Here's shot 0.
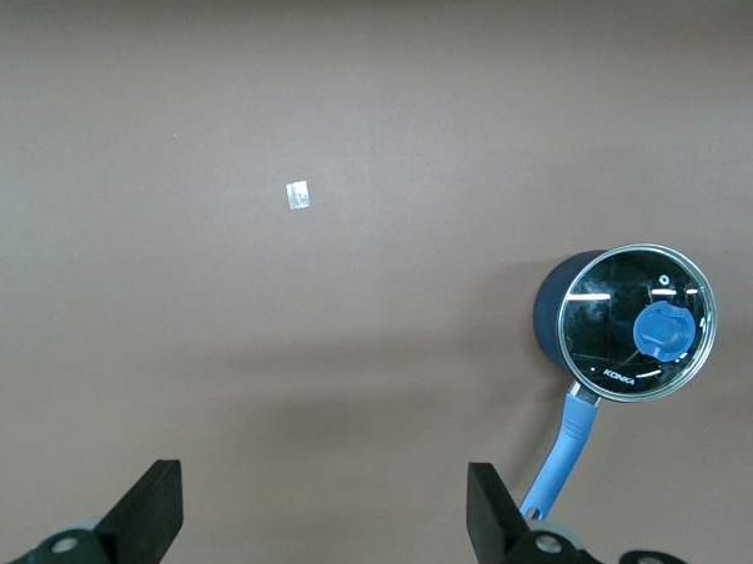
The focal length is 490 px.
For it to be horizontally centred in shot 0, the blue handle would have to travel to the left.
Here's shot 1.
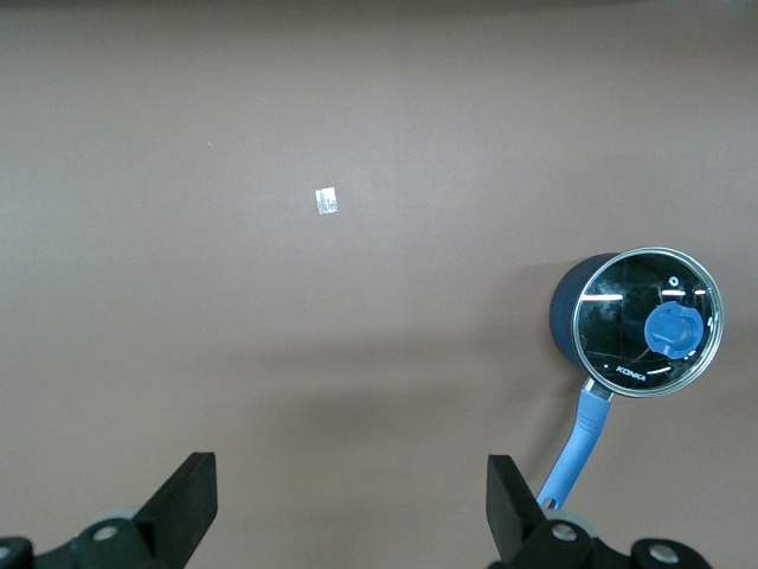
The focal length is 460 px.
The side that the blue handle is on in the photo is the right.
